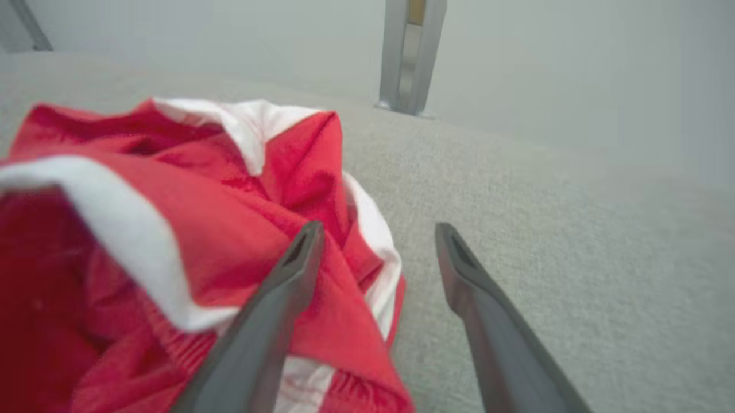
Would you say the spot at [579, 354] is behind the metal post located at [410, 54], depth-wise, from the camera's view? No
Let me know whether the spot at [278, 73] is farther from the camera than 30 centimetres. Yes
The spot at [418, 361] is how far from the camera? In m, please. 0.110 metres or so.
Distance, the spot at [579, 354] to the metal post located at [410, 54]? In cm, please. Around 51.0 centimetres, point to point.
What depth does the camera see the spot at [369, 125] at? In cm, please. The depth is 24.3 centimetres.
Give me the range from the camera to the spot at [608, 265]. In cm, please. About 15.0 centimetres from the camera.
